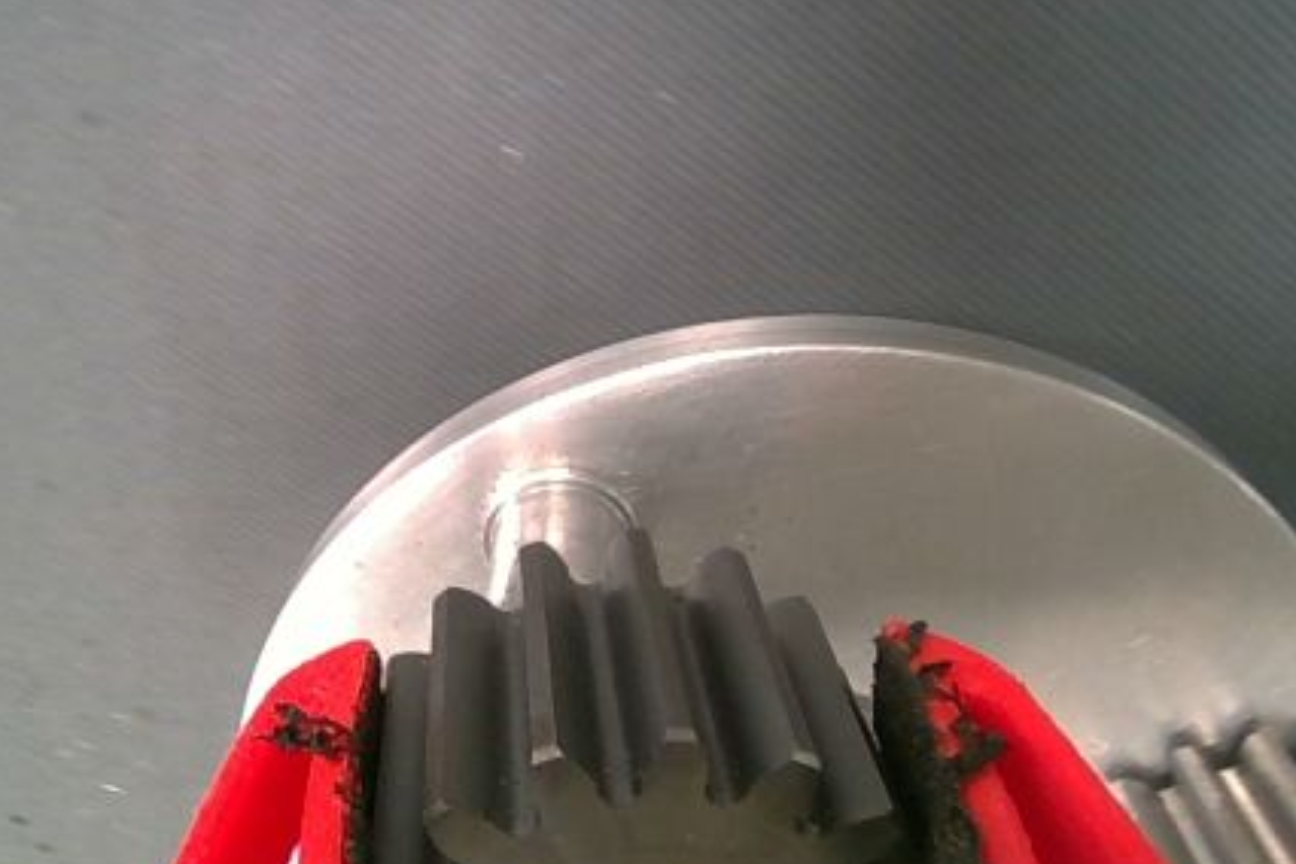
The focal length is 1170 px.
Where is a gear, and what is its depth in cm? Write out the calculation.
Position in the image: (637, 829)
Edge pixels: (378, 816), (892, 816)
Size in pixels = 892 - 378 = 514 px
Actual size ≈ 3.6 cm
Distance from the camera = focal length × actual size / size in pixels = 1170 × 3.6 / 514 = 8.2 cm
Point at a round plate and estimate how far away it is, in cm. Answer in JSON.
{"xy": [956, 479], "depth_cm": 12.4}
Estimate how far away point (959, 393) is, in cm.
12.1
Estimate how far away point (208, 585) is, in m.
0.14
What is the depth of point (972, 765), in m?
0.08
